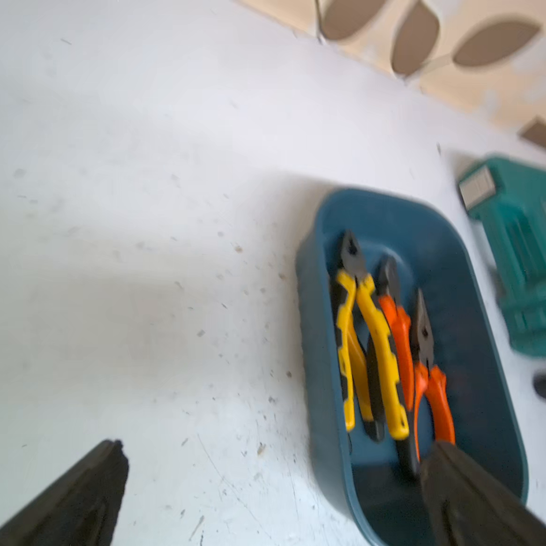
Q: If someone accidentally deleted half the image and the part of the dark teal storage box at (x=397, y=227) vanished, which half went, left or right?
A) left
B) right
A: B) right
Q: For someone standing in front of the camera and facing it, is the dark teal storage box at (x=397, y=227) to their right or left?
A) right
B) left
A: B) left
